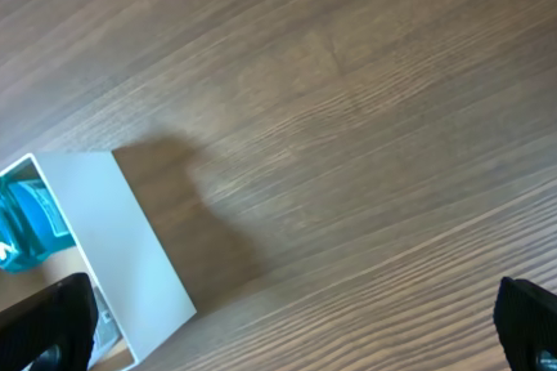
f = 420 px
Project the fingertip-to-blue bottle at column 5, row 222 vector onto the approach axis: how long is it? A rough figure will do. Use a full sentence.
Moving straight along its axis, the tool tip reaches the level of the blue bottle at column 5, row 222 after 178 millimeters.
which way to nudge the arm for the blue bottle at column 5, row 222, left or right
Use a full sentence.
Compared with the jaws, the blue bottle at column 5, row 222 is off to the left.
